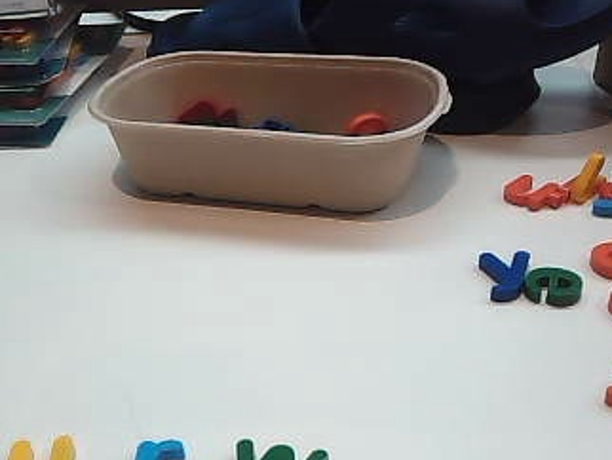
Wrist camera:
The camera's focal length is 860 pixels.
**i need the depth for the spot at 310,345
Measure in centimetres.**
Around 35.4 cm

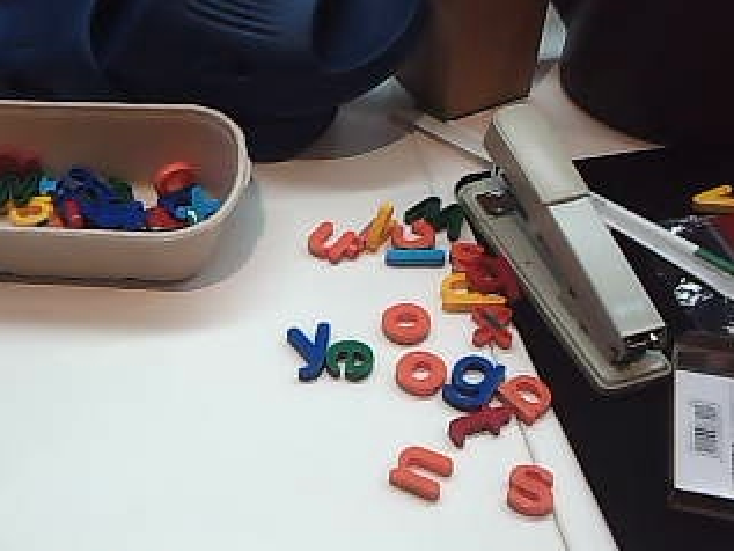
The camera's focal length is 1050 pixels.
**i need the depth for the stapler at pixel 568,248
Measure in centimetres.**
Around 52.4 cm

